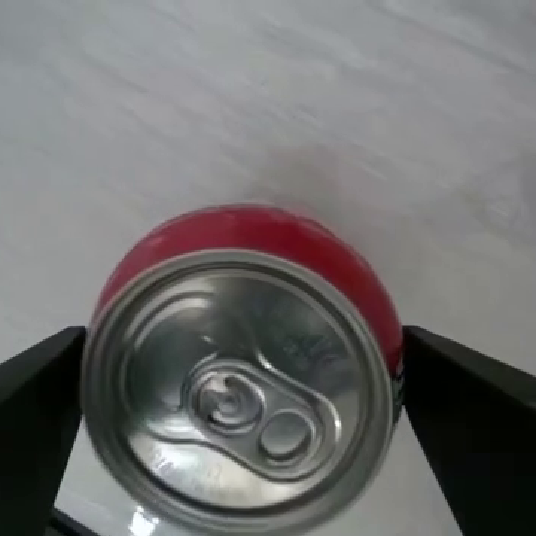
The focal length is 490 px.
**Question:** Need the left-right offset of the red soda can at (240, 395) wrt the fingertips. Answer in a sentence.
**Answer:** The off-center distance of the red soda can at (240, 395) from the gripper centerline is 3 mm left.

